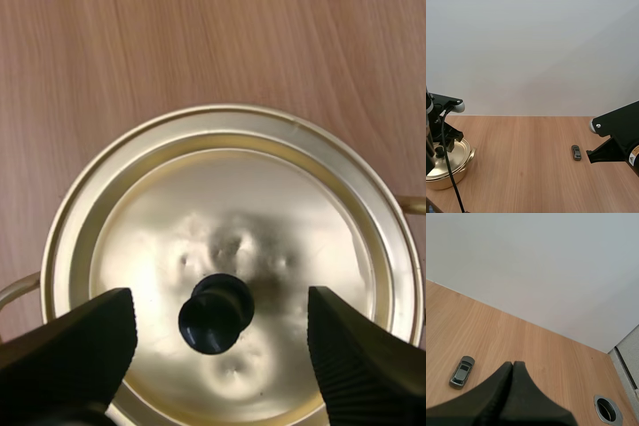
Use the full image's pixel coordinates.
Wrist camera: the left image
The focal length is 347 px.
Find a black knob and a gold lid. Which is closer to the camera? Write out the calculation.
Black knob: pixel (217, 312), depth ≈ 12.5 cm
Gold lid: pixel (235, 204), depth ≈ 16.0 cm
Compare the depths: 12.5 < 16.0
Closer: black knob
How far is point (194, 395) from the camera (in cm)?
16.7
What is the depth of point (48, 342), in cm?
7.5
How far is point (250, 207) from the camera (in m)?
0.16
